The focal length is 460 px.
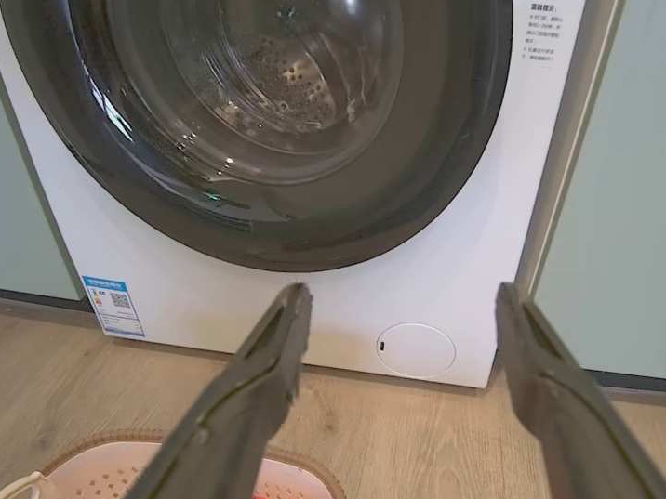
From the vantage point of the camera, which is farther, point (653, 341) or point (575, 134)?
point (653, 341)

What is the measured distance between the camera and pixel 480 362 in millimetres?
655

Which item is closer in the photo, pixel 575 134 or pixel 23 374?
pixel 575 134

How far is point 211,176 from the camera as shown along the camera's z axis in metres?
0.56

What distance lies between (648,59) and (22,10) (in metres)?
0.61

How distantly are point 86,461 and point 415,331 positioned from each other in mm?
395

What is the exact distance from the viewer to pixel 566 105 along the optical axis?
437 mm

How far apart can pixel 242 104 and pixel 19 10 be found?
222mm

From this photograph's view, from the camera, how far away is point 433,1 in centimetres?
38.2

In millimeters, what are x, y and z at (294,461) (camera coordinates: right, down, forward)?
(-37, 209, 474)

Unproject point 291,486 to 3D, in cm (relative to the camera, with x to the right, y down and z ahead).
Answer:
(-4.0, 23.5, 47.7)

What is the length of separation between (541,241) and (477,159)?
0.17m

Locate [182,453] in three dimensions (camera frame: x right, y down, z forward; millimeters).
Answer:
(-23, 31, 75)

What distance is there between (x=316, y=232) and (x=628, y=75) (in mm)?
368

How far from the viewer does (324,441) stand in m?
0.65

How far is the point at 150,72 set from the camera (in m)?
0.52

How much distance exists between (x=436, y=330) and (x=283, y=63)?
39.5 cm

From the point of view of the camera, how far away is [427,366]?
680 mm

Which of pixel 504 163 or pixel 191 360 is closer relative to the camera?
pixel 504 163

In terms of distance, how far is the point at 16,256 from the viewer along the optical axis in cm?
74.8

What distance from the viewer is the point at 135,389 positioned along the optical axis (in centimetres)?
73.8

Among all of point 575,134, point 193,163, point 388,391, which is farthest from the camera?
point 388,391

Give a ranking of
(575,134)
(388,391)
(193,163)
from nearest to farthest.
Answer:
(575,134) → (193,163) → (388,391)
